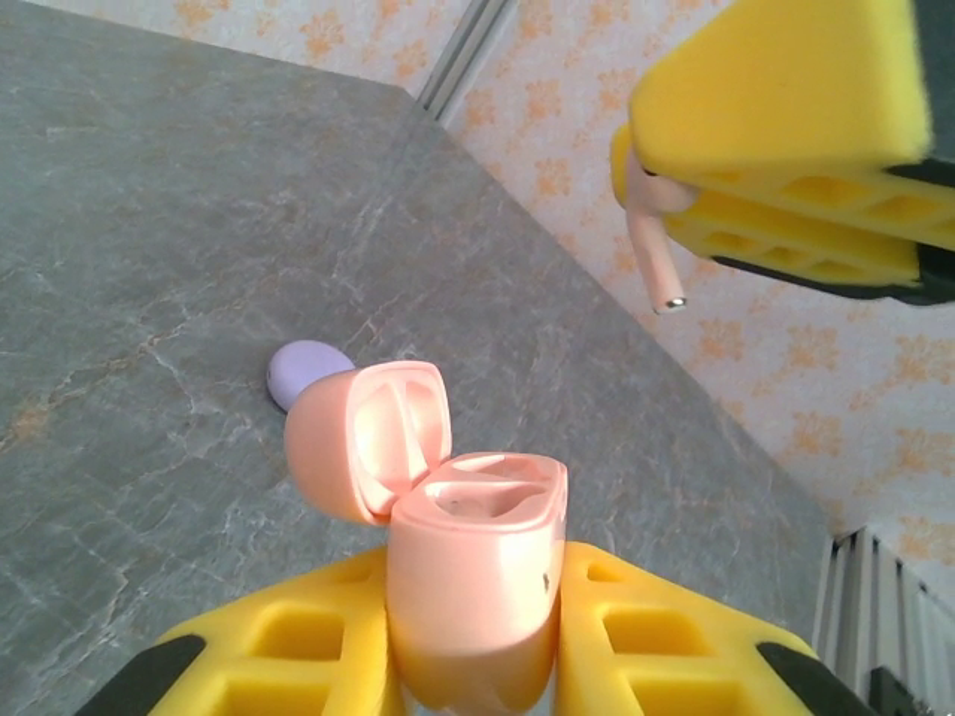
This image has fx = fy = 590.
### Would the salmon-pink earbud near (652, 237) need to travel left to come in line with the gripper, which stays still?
Yes

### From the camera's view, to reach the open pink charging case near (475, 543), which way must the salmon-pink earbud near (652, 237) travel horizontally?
Left

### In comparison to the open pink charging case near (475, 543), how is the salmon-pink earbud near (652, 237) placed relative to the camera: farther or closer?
Farther

